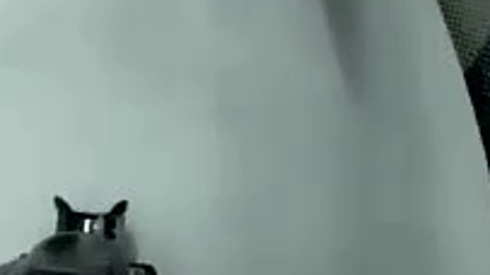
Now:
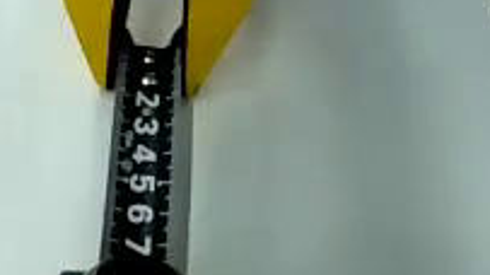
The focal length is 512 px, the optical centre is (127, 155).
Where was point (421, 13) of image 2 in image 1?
[378, 35]
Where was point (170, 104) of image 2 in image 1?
moved
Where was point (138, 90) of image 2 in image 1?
moved
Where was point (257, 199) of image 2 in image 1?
[214, 205]
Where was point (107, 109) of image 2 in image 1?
moved
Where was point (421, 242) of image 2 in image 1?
[372, 248]
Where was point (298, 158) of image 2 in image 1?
[254, 168]
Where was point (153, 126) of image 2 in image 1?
moved
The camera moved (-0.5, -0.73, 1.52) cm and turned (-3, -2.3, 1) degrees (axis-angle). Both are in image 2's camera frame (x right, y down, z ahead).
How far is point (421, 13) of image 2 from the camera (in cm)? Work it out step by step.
In image 1: (378, 35)
Lens distortion: too large to triangulate
Depth by eye ≈ 21.6 cm
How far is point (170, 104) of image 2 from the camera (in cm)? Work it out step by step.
In image 1: it moved, so can't triangulate
Depth by eye ≈ 18.7 cm
